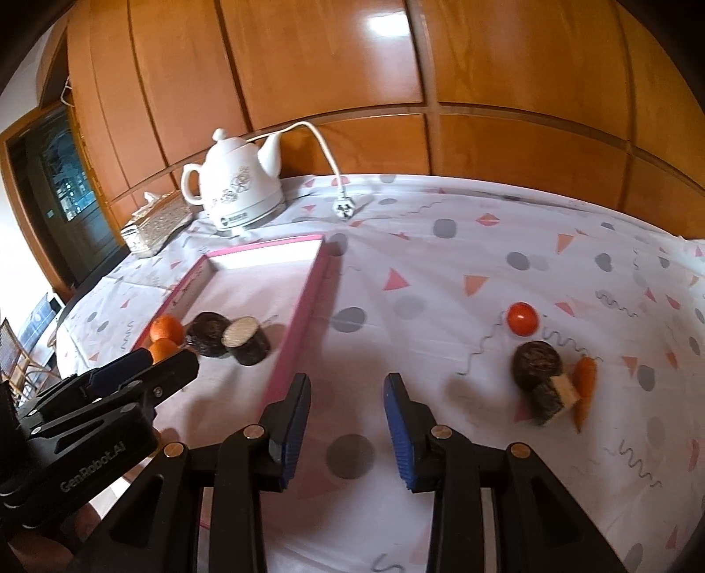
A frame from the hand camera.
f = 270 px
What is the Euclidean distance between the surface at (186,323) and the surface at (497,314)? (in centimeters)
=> 33.4
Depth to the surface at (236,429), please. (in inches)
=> 6.9
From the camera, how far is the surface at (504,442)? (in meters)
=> 0.139
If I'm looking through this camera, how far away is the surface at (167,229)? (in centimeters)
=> 53.5
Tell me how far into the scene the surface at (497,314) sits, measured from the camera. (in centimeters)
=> 22.0
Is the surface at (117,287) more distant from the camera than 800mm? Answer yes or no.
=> No
